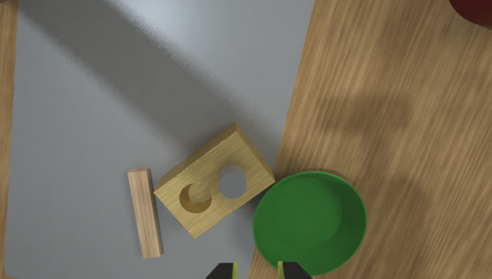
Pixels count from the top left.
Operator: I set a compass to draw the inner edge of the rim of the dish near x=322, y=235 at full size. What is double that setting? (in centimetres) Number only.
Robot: 10
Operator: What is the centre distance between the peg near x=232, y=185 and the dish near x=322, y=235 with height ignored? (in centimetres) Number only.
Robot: 8
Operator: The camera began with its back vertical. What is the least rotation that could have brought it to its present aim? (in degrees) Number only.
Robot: 76
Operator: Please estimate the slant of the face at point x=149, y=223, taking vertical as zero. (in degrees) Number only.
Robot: 90
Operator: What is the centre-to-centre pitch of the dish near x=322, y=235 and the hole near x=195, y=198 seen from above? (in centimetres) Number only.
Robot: 10
